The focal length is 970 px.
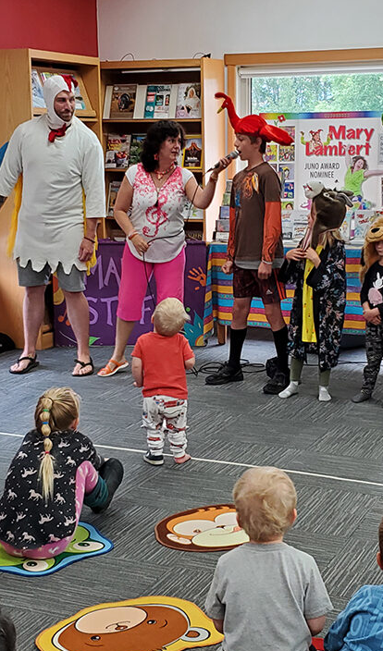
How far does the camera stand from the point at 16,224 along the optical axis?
6.01 metres

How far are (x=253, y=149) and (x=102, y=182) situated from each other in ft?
3.39

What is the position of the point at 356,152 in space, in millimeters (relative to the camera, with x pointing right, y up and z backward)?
(1148, 1205, -6738)

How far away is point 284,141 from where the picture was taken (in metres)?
5.46

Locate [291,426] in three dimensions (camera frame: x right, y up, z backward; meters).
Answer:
(0.50, -0.50, -4.80)

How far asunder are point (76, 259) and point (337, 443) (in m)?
2.16

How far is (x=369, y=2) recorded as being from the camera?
6.61 meters

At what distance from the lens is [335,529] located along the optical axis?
3.53 meters

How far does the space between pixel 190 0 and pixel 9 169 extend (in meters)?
2.22

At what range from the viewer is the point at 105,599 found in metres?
3.02

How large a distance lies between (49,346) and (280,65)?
2609 mm

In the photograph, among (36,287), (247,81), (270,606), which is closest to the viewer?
(270,606)

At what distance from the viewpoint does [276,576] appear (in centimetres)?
235

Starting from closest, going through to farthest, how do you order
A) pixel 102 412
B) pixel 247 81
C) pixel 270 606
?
1. pixel 270 606
2. pixel 102 412
3. pixel 247 81

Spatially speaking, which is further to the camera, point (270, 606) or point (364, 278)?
point (364, 278)

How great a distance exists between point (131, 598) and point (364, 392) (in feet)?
8.36

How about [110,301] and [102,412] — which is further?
[110,301]

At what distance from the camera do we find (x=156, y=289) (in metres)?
5.97

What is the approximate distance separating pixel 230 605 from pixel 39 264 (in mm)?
3808

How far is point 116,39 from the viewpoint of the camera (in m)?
7.52

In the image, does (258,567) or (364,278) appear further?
(364,278)

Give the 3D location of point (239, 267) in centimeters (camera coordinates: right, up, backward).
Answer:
(27, 33, -560)

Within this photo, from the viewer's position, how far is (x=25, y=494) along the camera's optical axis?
10.6 feet
